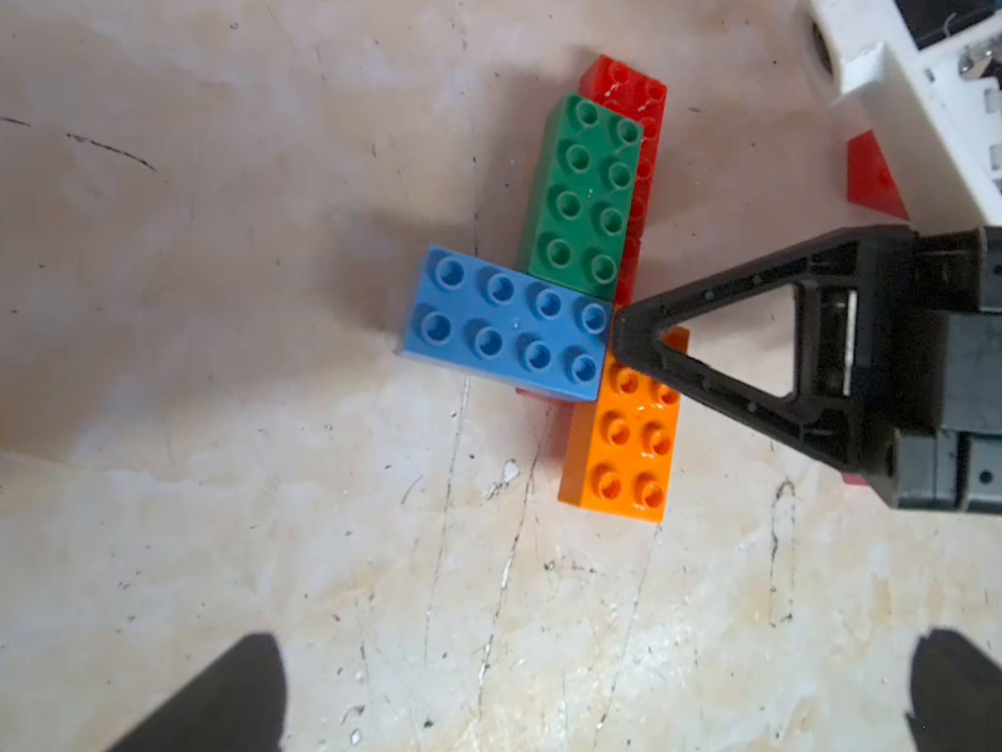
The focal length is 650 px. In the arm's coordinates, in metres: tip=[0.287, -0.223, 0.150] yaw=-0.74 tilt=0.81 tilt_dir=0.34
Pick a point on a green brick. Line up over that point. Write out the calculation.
Green brick: pixel (584, 195)
Spot straight below the gripper: (412, 553)
Error right in the image ≈ 0.043 m
Error up in the image ≈ 0.111 m
Image right, in the arm's axes = (cos(yaw), sin(yaw)) = (cos(-0.74), sin(-0.74)) = (0.738, -0.674)
Image up, in the arm's axes = (-sin(yaw), cos(yaw)) = (0.674, 0.738)
Move = error right · image right + error up · image up = 0.043 · (0.738, -0.674) + 0.111 · (0.674, 0.738) = (0.107, 0.053) m
New position = tip + move = (0.287, -0.223) + (0.107, 0.053) = (0.394, -0.170) m
Length of the move = √(0.107² + 0.053²) = 0.119 m
Already lined up (within 0.02 m)? 0.119 ≥ 0.02, so no
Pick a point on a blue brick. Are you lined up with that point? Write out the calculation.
Blue brick: pixel (512, 322)
Spot straight below the gripper: (412, 553)
Error right in the image ≈ 0.018 m
Error up in the image ≈ 0.068 m
Image right, in the arm's axes = (cos(yaw), sin(yaw)) = (cos(-0.74), sin(-0.74)) = (0.738, -0.674)
Image up, in the arm's axes = (-sin(yaw), cos(yaw)) = (0.674, 0.738)
Move = error right · image right + error up · image up = 0.018 · (0.738, -0.674) + 0.068 · (0.674, 0.738) = (0.059, 0.038) m
New position = tip + move = (0.287, -0.223) + (0.059, 0.038) = (0.346, -0.185) m
Length of the move = √(0.059² + 0.038²) = 0.070 m
Lined up (within 0.02 m)? 0.070 ≥ 0.02, so no
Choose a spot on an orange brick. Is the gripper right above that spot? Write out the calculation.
Orange brick: pixel (627, 446)
Spot straight below the gripper: (412, 553)
Error right in the image ≈ 0.060 m
Error up in the image ≈ 0.033 m
Image right, in the arm's axes = (cos(yaw), sin(yaw)) = (cos(-0.74), sin(-0.74)) = (0.738, -0.674)
Image up, in the arm's axes = (-sin(yaw), cos(yaw)) = (0.674, 0.738)
Move = error right · image right + error up · image up = 0.060 · (0.738, -0.674) + 0.033 · (0.674, 0.738) = (0.067, -0.016) m
New position = tip + move = (0.287, -0.223) + (0.067, -0.016) = (0.354, -0.239) m
Length of the move = √(0.067² + (-0.016)²) = 0.069 m
Lined up (within 0.02 m)? 0.069 ≥ 0.02, so no
